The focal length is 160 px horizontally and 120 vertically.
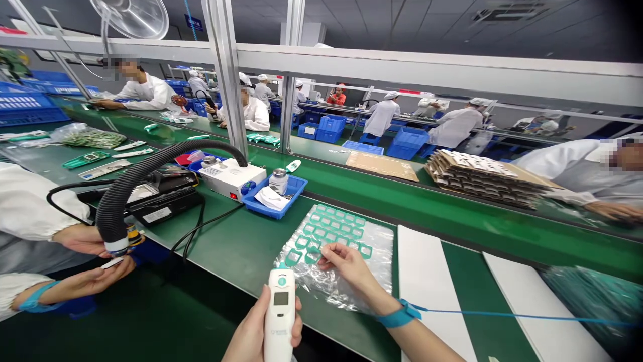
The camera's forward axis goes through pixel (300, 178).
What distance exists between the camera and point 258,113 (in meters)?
1.26

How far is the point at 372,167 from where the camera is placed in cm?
83.6

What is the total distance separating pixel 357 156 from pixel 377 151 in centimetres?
88.7

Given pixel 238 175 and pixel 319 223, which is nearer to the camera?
pixel 319 223

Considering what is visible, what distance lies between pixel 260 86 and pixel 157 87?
2358 mm

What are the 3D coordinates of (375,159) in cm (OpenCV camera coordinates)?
(45.0, -14.9, 93.5)

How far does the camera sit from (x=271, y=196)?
51.2 centimetres

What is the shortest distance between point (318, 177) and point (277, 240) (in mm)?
414

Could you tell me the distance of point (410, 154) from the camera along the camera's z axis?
2741mm

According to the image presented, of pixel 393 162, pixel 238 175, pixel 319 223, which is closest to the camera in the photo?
pixel 319 223

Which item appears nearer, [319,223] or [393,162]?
[319,223]

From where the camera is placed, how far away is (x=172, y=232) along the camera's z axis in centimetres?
41.2

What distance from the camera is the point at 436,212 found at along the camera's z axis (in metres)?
0.56

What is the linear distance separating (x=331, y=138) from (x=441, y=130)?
188.6 centimetres

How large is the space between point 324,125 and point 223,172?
9.788 feet

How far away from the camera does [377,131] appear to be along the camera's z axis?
295.3 cm

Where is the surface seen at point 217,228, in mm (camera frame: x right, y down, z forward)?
(-223, 179, 424)

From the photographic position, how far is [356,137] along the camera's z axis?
420.3cm

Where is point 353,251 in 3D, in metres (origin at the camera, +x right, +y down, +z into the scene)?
(0.108, 0.194, 0.315)

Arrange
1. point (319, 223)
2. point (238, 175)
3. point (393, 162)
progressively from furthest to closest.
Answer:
1. point (393, 162)
2. point (238, 175)
3. point (319, 223)

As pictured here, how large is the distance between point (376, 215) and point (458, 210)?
0.33 m

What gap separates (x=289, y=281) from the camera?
0.842 feet
